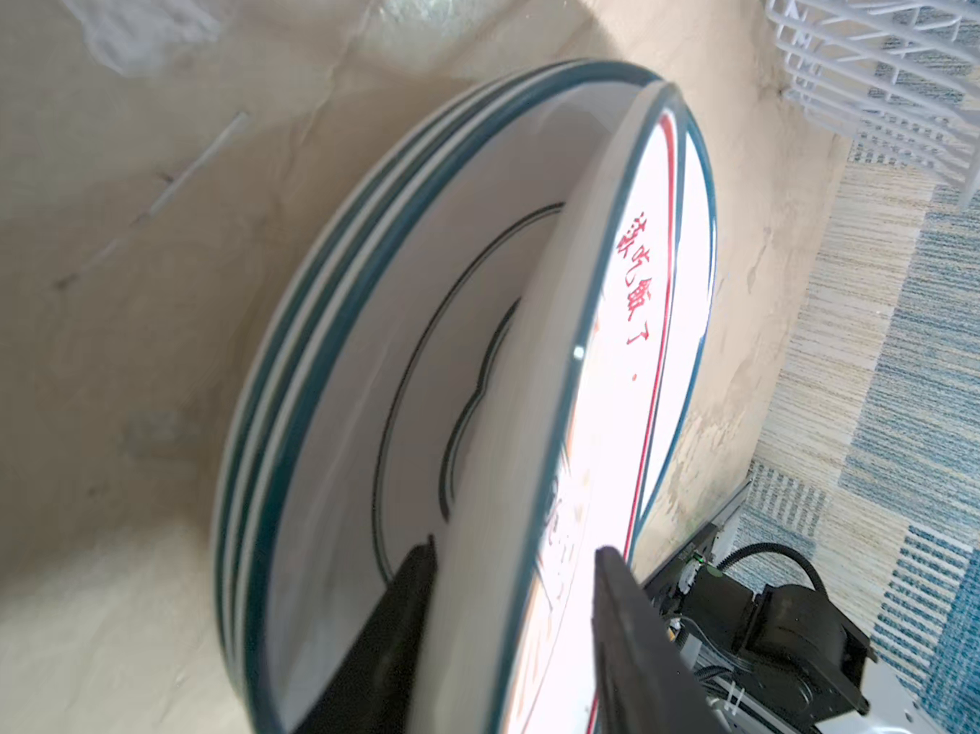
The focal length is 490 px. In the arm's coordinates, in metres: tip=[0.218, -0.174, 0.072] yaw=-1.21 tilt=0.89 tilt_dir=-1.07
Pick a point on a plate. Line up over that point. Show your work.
Plate: at (493, 693)
Going straight down, the gripper lands at: (354, 451)
Offset right in the picture ~ -0.024 m (measured parallel to the ground, though from here the point appears right of the landing spot)
Offset up in the picture ~ 0.015 m (measured parallel to the ground, though from here the point appears below the landing spot)
Picture right, in the arm's axes = (cos(yaw), sin(yaw)) = (cos(-1.21), sin(-1.21)) = (0.353, -0.936)
Picture up, in the arm's axes = (-sin(yaw), cos(yaw)) = (0.936, 0.353)
Move = offset right * picture right + offset up * picture up = -0.024 * (0.353, -0.936) + 0.015 * (0.936, 0.353) = (0.006, 0.028) m
Goal = tip + move = (0.218, -0.174) + (0.006, 0.028) = (0.224, -0.146) m
Distance to move = sqrt(0.006**2 + 0.028**2) = 0.029 m
Lined up to begin with (within 0.02 m)? 0.029 >= 0.02, so no
